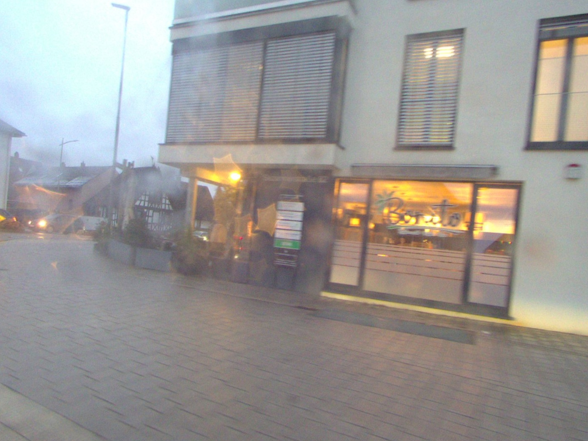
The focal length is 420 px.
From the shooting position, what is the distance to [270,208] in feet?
34.4

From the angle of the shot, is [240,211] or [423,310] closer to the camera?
[423,310]

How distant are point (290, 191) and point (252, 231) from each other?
1410mm

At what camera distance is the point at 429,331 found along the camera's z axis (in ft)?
23.0

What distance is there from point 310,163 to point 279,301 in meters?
3.10

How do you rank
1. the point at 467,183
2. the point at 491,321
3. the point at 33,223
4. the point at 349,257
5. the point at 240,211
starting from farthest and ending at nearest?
the point at 33,223
the point at 240,211
the point at 349,257
the point at 467,183
the point at 491,321

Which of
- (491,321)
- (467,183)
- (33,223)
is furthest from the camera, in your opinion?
(33,223)

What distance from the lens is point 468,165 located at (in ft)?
28.4

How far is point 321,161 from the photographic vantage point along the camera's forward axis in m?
9.37

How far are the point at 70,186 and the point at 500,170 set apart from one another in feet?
199

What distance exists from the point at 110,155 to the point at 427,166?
1063 cm

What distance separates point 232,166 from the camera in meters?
10.6

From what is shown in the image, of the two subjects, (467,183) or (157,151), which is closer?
(467,183)

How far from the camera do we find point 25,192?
5286 cm

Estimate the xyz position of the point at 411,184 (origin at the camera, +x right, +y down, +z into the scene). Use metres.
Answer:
(2.77, -0.80, 10.05)

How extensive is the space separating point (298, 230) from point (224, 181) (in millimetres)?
3824

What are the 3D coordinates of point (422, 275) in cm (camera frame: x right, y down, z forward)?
(280, 117, 918)

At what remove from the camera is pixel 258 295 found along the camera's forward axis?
375 inches

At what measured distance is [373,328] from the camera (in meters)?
6.64

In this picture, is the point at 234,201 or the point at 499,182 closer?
the point at 499,182

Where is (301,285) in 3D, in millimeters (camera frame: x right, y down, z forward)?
(184, 1523, 10020)

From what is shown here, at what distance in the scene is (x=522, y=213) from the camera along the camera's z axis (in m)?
8.39

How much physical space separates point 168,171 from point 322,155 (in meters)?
4.45
